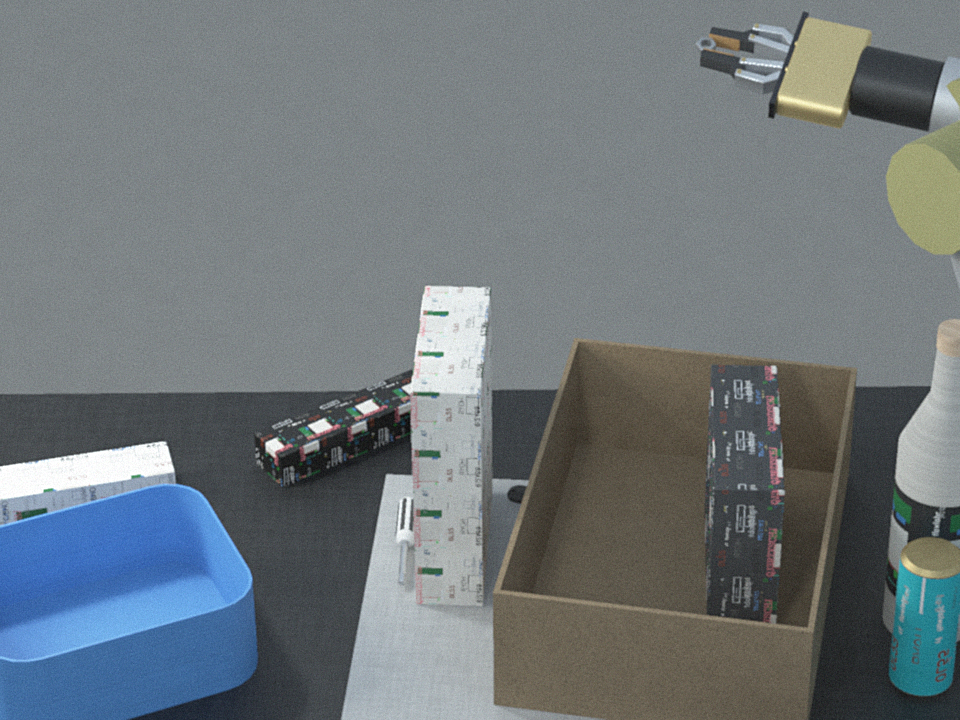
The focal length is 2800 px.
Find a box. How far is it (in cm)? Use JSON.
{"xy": [452, 445], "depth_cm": 234.7}
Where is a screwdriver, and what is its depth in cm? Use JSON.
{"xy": [404, 534], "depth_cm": 250.2}
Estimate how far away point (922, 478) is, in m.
2.30
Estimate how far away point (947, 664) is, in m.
2.32
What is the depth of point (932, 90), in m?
2.56
